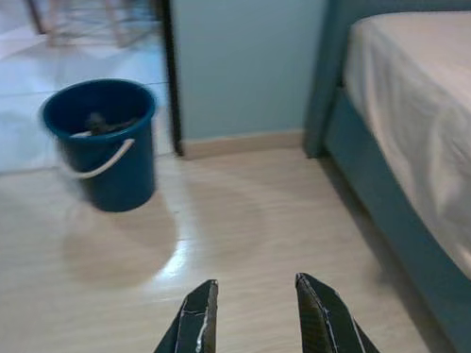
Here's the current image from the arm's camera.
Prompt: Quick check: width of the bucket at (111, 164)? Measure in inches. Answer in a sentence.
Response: The bucket at (111, 164) is approximately 8.5 in in width.

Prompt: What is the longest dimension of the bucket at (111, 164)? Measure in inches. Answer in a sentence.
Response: The overall length of the bucket at (111, 164) works out to 13.4 in.

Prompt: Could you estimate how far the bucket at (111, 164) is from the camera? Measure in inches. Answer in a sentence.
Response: The z-distance from the camera to the bucket at (111, 164) is 36.2 in.

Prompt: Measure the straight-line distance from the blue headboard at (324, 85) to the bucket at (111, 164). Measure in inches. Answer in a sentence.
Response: The actual distance between the blue headboard at (324, 85) and the bucket at (111, 164) is close to 23.8 in.

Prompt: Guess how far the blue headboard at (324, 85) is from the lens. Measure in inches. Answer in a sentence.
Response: The distance between the camera and the blue headboard at (324, 85) comes out to 41.6 in.

